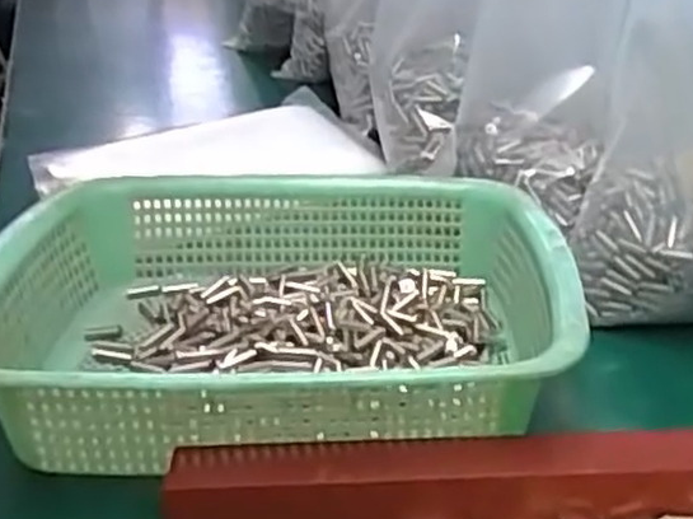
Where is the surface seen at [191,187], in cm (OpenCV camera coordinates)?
(-9.6, -4.6, 56.6)

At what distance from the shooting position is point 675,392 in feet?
1.740

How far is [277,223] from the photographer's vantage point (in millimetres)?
576

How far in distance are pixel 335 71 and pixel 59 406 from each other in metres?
0.503

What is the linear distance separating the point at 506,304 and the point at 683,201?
0.425 ft

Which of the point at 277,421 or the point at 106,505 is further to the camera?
the point at 106,505

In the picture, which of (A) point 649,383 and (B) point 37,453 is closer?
(B) point 37,453

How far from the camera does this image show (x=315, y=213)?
0.573 m

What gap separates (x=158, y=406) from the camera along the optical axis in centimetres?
39.7

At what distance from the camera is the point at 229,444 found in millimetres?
409

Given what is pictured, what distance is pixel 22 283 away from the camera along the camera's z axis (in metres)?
0.484

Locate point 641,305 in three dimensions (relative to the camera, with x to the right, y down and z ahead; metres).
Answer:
(0.180, 0.029, 0.520)

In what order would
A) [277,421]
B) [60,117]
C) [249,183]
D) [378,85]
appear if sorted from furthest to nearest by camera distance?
[60,117] > [378,85] > [249,183] > [277,421]

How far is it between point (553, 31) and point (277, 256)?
0.253 m

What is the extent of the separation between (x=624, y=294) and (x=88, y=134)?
0.521 m

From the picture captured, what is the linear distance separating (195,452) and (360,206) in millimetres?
212

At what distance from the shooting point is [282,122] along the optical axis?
787mm

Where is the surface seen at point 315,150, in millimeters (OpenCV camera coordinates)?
(-26, -95, 765)

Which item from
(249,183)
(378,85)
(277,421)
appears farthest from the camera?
(378,85)

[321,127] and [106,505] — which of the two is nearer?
[106,505]

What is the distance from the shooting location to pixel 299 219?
0.574 metres

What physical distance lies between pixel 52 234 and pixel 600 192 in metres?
0.322

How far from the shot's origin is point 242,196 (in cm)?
56.8
